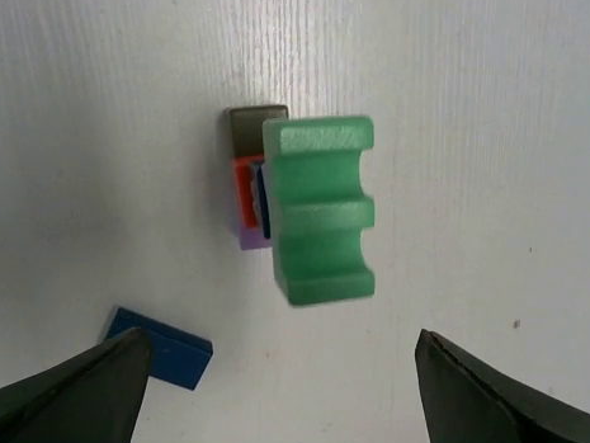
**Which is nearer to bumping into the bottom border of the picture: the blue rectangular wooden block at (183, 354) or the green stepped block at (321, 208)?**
the blue rectangular wooden block

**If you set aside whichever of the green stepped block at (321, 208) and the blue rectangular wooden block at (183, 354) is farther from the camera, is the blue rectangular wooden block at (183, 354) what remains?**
no

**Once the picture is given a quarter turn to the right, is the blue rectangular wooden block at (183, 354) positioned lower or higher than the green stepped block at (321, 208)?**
higher

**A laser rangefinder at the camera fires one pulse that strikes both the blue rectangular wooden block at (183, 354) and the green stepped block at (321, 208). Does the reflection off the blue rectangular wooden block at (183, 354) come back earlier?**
no

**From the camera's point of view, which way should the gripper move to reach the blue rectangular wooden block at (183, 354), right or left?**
left

